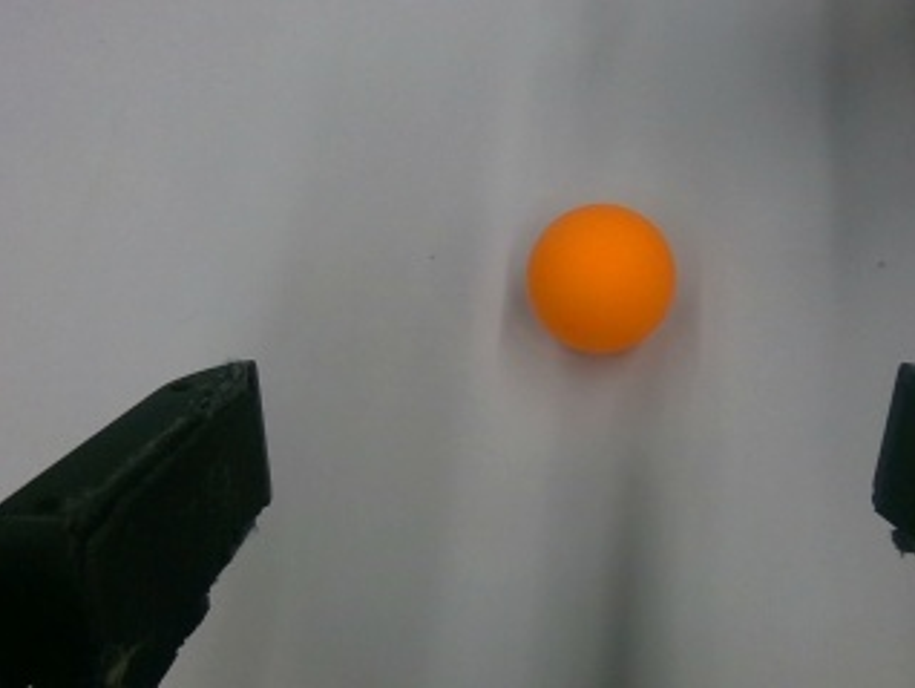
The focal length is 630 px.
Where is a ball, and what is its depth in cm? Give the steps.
Pixel: (602, 280)
Opposite edges: (599, 205), (599, 355)
Apparent size = 355 - 205 = 150 px
Physical size ≈ 3.9 cm
Depth = focal length · physical size / apparent size = 630 · 3.9 / 150 = 16.4 cm
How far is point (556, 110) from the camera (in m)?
0.22
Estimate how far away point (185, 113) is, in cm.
24.3
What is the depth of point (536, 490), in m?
0.18
